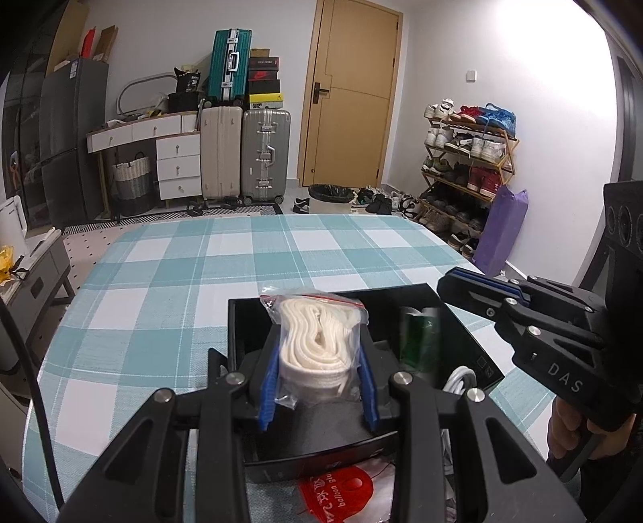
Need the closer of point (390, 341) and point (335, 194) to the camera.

Point (390, 341)

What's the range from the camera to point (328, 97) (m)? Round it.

1.9 m

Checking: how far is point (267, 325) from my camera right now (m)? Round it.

0.2 m

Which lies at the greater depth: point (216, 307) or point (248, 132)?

Point (248, 132)

